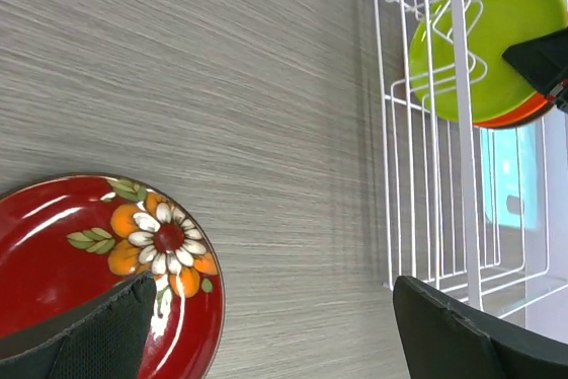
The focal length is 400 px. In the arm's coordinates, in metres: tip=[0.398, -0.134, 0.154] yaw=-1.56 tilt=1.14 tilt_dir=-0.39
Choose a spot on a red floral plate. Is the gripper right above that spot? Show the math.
Red floral plate: at (50, 246)
Going straight down, the gripper lands at: (141, 278)
Error right in the image ≈ -0.054 m
Error up in the image ≈ 0.017 m
Image right, in the arm's axes = (cos(yaw), sin(yaw)) = (cos(-1.56), sin(-1.56)) = (0.011, -1.000)
Image up, in the arm's axes = (-sin(yaw), cos(yaw)) = (1.000, 0.011)
Move = error right × image right + error up × image up = -0.054 × (0.011, -1.000) + 0.017 × (1.000, 0.011) = (0.016, 0.054) m
New position = tip + move = (0.398, -0.134) + (0.016, 0.054) = (0.414, -0.080) m
Length of the move = √(0.016² + 0.054²) = 0.056 m
Lined up (within 0.02 m)? 0.056 ≥ 0.02, so no
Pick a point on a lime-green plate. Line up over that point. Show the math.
Lime-green plate: at (520, 13)
Going straight down, the gripper lands at: (141, 278)
Error right in the image ≈ 0.308 m
Error up in the image ≈ 0.252 m
Image right, in the arm's axes = (cos(yaw), sin(yaw)) = (cos(-1.56), sin(-1.56)) = (0.011, -1.000)
Image up, in the arm's axes = (-sin(yaw), cos(yaw)) = (1.000, 0.011)
Move = error right × image right + error up × image up = 0.308 × (0.011, -1.000) + 0.252 × (1.000, 0.011) = (0.255, -0.305) m
New position = tip + move = (0.398, -0.134) + (0.255, -0.305) = (0.653, -0.439) m
Length of the move = √(0.255² + (-0.305)²) = 0.398 m
Lined up before moving (within 0.02 m)? 0.398 ≥ 0.02, so no
